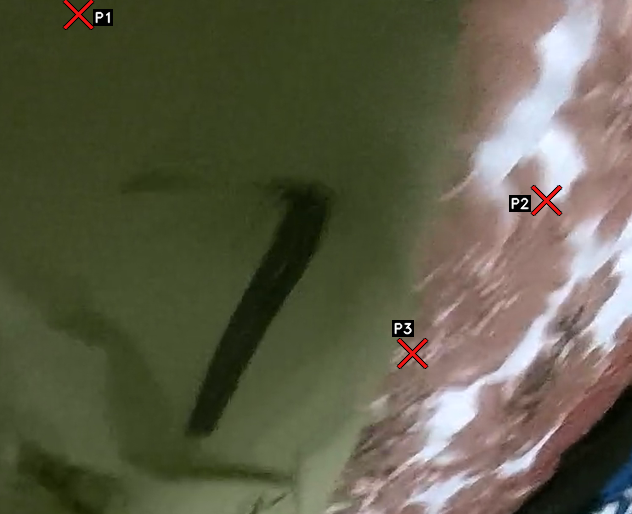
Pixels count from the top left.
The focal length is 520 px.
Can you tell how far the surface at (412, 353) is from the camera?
345 mm
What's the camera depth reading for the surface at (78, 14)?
149 mm
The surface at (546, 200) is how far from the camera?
306 mm
